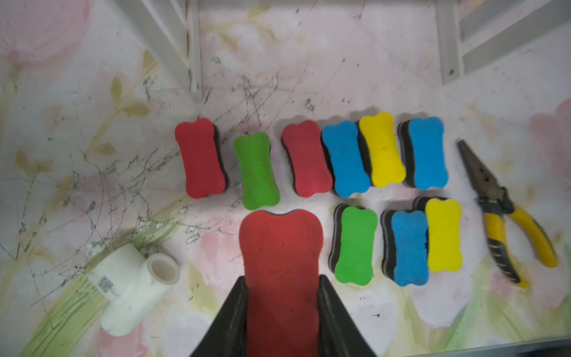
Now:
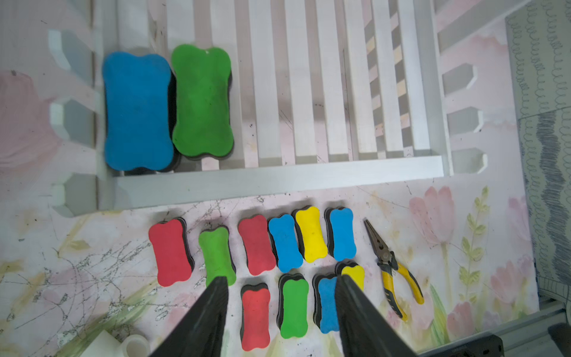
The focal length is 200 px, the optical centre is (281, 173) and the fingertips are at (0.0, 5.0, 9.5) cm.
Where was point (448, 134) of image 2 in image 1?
out of view
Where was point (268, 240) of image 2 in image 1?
[322, 153]
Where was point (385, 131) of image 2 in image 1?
out of view
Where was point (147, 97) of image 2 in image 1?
out of view
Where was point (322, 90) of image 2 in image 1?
out of view
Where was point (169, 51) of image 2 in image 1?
out of view
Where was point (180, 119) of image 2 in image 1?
out of view
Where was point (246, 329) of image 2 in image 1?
[290, 267]
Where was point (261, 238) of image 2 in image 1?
[312, 149]
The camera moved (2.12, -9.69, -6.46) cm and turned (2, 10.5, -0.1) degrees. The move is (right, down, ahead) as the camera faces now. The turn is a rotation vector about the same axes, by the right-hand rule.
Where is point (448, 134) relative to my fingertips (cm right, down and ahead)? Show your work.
In image 1: out of view, so can't triangulate
Depth ~ 19.1 cm
Right of the camera ~ 15.9 cm
Down from the camera ~ -3.5 cm
From the fingertips = (right, down, depth) - fingertips = (15.9, -3.5, 19.1) - (0.0, 5.0, 9.5) = (15.9, -8.5, 9.6) cm
Between the fingers? no
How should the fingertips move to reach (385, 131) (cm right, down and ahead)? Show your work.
In image 1: out of view, so can't triangulate
Depth ~ 19.2 cm
Right of the camera ~ 10.0 cm
Down from the camera ~ -3.8 cm
From the fingertips = (right, down, depth) - fingertips = (10.0, -3.8, 19.2) - (0.0, 5.0, 9.5) = (10.0, -8.8, 9.7) cm
Between the fingers? no
